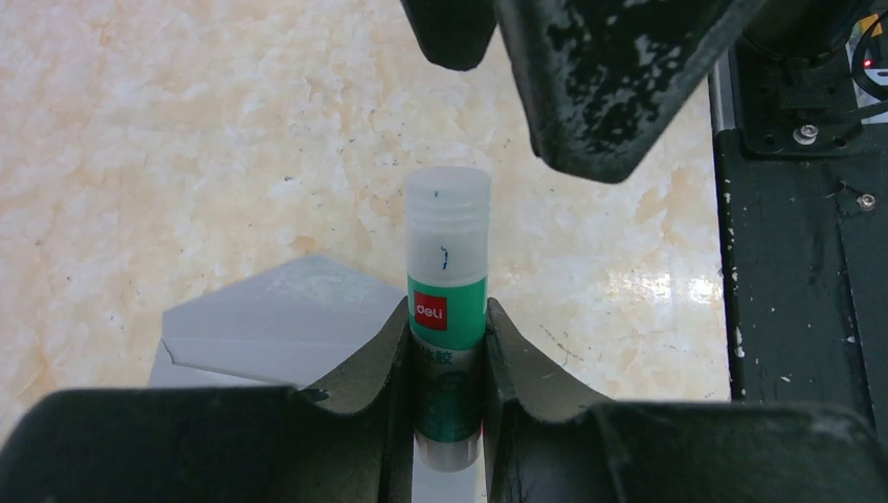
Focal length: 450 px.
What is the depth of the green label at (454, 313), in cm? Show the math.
Real size ≈ 1.8 cm
Endpoints: (409, 313), (484, 314)
Apparent size = sqrt((484 - 409)^2 + (314 - 313)^2) = 75 px
Depth = focal length * real size / apparent size = 450 * 1.8 / 75 = 10.8 cm
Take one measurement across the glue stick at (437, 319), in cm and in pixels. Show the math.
Real size ≈ 1.8 cm
Endpoints: (409, 319), (485, 319)
Apparent size = 485 - 409 = 76 px
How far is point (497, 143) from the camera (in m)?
0.331
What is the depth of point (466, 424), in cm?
11.7
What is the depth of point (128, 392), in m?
0.034
